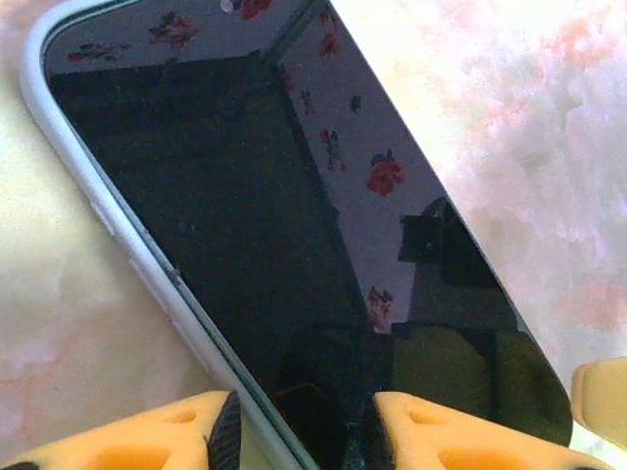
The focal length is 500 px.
Q: Give me the depth of the point at (246, 10).
Options: 1.3 inches | 2.3 inches | 7.4 inches | 4.1 inches
A: 4.1 inches
Q: Which is nearer in depth, the point at (75, 236) or the point at (318, 43)?
Options: the point at (75, 236) | the point at (318, 43)
A: the point at (75, 236)
Q: Check: the point at (131, 304) nearer than 1.7 inches to camera?
Options: No | Yes
A: No
Q: What depth does the camera see the point at (182, 80) at?
Options: 1.7 inches | 3.7 inches
A: 3.7 inches
Q: What's the depth of the point at (466, 333) in this frame?
Options: 3.3 inches | 7.1 inches | 10.3 inches | 4.8 inches
A: 4.8 inches
Q: Estimate how far from the lens the point at (157, 199) is.
Options: 3.4 inches | 8.4 inches | 5.3 inches
A: 3.4 inches
Q: Measure the point at (182, 80) to the point at (318, 43), straight line.
Options: 0.5 inches | 1.5 inches | 0.9 inches
A: 1.5 inches
Q: what is distance between the point at (466, 333) and the point at (246, 10)
Options: 6.0 inches | 2.1 inches | 3.6 inches | 10.1 inches
A: 3.6 inches
